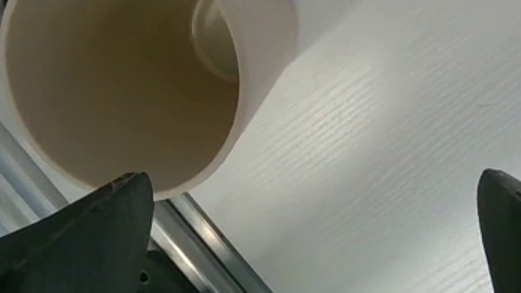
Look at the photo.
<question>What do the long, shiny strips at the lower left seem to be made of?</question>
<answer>They seem to be made of metal.</answer>
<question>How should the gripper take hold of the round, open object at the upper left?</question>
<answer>Put one finger inside the opening and one outside, then pinch the wall gently so it isn't crushed.</answer>
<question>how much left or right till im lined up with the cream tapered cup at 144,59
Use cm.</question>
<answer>The TCP must translate sideways to align with the cream tapered cup at 144,59, by 7.7 cm to the left.</answer>
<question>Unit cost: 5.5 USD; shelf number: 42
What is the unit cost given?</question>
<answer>The unit cost is 5.5 USD.</answer>
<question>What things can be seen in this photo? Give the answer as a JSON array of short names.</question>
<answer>["cream cup-like container", "pale wood-grain surface", "rail", "dark gripper fingers"]</answer>
